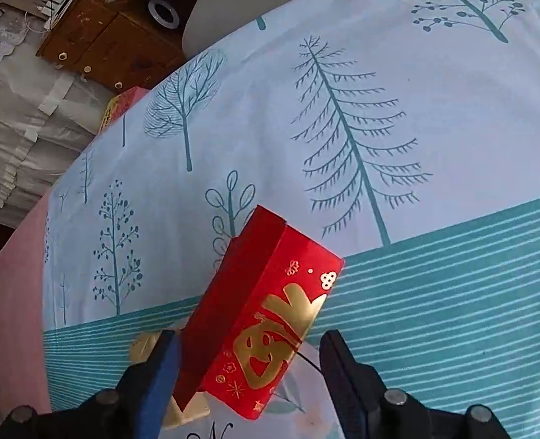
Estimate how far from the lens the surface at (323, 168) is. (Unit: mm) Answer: Roughly 157 mm
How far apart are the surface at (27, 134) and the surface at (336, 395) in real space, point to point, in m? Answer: Roughly 1.525 m
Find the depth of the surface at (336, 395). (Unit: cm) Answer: Roughly 8.7 cm
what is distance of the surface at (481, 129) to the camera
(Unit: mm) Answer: Roughly 117 mm
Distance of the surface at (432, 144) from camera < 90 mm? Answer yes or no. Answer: No
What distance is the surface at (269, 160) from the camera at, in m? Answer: Roughly 0.176 m
